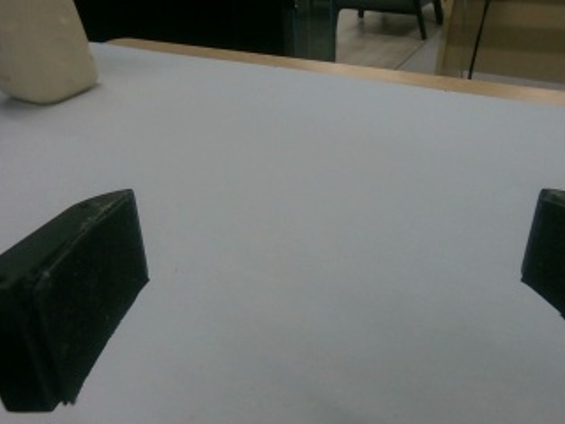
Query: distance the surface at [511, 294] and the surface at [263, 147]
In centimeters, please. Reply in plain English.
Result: I get 20.3 cm.
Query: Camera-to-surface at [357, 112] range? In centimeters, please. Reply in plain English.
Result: I'd say 34.8 cm.
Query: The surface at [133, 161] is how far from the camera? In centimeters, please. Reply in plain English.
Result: About 30.6 cm.
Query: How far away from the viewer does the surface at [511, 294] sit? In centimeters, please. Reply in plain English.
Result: 17.5 cm.
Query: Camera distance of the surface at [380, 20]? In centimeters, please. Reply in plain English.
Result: It's roughly 364.7 cm from the lens.
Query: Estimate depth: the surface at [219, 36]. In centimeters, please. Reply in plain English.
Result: 142.8 cm from the camera.
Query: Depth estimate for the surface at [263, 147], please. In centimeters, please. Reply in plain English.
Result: Maybe 30.9 cm.
